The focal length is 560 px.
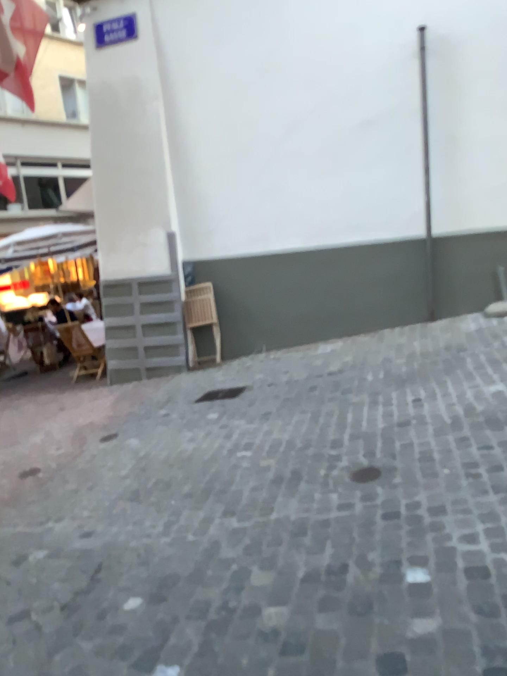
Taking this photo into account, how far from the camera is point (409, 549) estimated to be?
7.60 feet

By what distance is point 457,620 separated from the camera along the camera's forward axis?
1.87 meters

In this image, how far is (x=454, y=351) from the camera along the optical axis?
480 cm

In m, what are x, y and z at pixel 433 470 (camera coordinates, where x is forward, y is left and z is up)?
(2.91, -0.94, -0.73)

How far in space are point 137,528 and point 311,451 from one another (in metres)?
1.17

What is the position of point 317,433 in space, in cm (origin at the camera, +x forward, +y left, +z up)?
(389, -45, -72)

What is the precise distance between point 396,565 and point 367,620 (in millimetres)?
326

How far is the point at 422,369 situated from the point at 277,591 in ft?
9.09

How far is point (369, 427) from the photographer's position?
3719mm

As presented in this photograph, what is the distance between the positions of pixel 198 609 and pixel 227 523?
0.67 m

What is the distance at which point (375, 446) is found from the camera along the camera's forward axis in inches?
134

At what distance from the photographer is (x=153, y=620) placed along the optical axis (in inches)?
88.3

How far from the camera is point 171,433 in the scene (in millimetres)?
4699

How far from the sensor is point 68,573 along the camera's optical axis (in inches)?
111

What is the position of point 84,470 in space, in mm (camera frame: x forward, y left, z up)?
(4297, 1292, -1074)

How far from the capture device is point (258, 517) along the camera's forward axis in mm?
2889

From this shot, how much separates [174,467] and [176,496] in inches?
19.7
